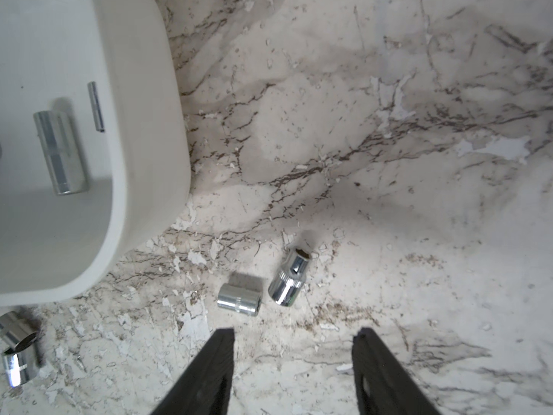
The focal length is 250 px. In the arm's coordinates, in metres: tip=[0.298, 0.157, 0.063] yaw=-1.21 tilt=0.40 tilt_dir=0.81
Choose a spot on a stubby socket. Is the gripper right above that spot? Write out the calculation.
Stubby socket: at (240, 298)
Spot straight below the gripper: (302, 290)
Offset right in the picture ≈ -0.037 m
Offset up in the picture ≈ -0.008 m
Picture right, in the arm's axes = (cos(yaw), sin(yaw)) = (cos(-1.21), sin(-1.21)) = (0.353, -0.936)
Picture up, in the arm's axes = (-sin(yaw), cos(yaw)) = (0.936, 0.353)
Move = offset right × picture right + offset up × picture up = -0.037 × (0.353, -0.936) + (-0.008) × (0.936, 0.353) = (-0.021, 0.032) m
Goal = tip + move = (0.298, 0.157) + (-0.021, 0.032) = (0.277, 0.189) m
Distance to move = √((-0.021)² + 0.032²) = 0.038 m
Lined up (within 0.02 m)? 0.038 ≥ 0.02, so no
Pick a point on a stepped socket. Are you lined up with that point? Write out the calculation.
Stepped socket: at (289, 277)
Spot straight below the gripper: (302, 290)
Offset right in the picture ≈ -0.007 m
Offset up in the picture ≈ 0.008 m
Picture right, in the arm's axes = (cos(yaw), sin(yaw)) = (cos(-1.21), sin(-1.21)) = (0.353, -0.936)
Picture up, in the arm's axes = (-sin(yaw), cos(yaw)) = (0.936, 0.353)
Move = offset right × picture right + offset up × picture up = -0.007 × (0.353, -0.936) + 0.008 × (0.936, 0.353) = (0.005, 0.009) m
Goal = tip + move = (0.298, 0.157) + (0.005, 0.009) = (0.303, 0.166) m
Distance to move = √(0.005² + 0.009²) = 0.010 m
Lined up (within 0.02 m)? 0.010 < 0.02, so yes
